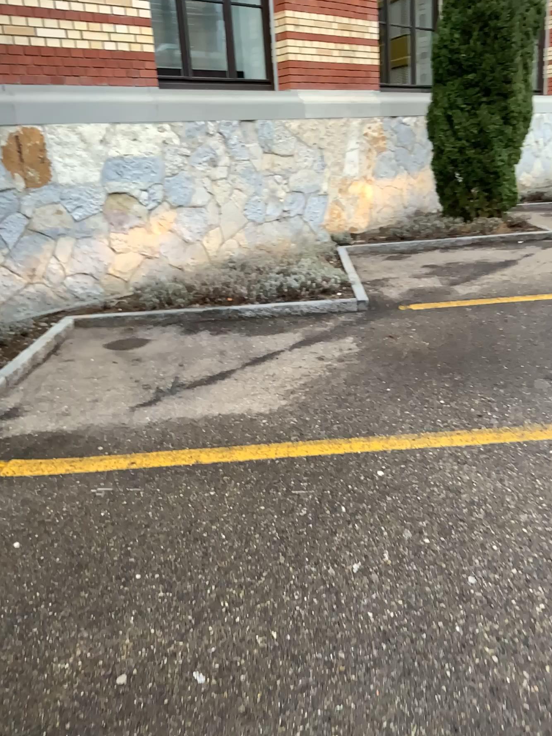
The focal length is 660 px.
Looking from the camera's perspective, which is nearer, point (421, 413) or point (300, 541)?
point (300, 541)

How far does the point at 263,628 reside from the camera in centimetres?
191

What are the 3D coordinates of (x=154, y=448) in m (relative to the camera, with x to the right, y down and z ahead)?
(-0.57, 0.37, 3.09)

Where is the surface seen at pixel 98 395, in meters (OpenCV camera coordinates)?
(-1.01, 0.16, 3.78)

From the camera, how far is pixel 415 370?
377cm

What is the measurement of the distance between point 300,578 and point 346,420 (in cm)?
122

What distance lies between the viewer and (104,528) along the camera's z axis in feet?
8.08

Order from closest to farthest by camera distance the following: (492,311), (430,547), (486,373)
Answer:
1. (430,547)
2. (486,373)
3. (492,311)

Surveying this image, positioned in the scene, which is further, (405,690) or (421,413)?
(421,413)

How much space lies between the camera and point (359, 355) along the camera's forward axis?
410 cm

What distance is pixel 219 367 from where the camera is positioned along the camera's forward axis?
4.08 meters

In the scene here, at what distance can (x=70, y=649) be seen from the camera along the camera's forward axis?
6.23 ft

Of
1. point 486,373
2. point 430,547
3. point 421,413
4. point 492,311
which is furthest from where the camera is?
point 492,311

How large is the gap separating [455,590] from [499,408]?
1.40m

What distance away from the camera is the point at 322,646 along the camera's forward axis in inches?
72.1

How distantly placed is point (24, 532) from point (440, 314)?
3298mm

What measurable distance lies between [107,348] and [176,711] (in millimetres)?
3193

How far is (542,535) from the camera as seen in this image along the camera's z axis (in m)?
2.20

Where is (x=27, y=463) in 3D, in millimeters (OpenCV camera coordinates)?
(-1109, 427, 2962)

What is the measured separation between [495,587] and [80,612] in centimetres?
127

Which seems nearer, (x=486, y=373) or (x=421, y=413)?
(x=421, y=413)

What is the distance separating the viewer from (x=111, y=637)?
1.94m

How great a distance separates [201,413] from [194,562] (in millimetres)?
1264
